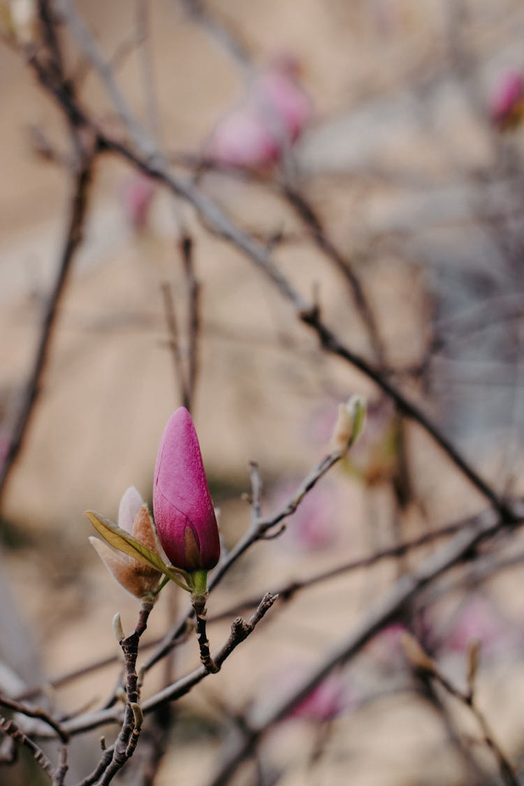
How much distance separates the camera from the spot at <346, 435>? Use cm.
Around 41.7 centimeters
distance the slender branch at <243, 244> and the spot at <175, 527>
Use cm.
Around 18.5 centimeters
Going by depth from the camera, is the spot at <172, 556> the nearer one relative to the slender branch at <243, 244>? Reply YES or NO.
YES
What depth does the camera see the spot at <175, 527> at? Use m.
Around 0.355 meters
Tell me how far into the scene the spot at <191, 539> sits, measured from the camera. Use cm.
Around 35.4 centimeters
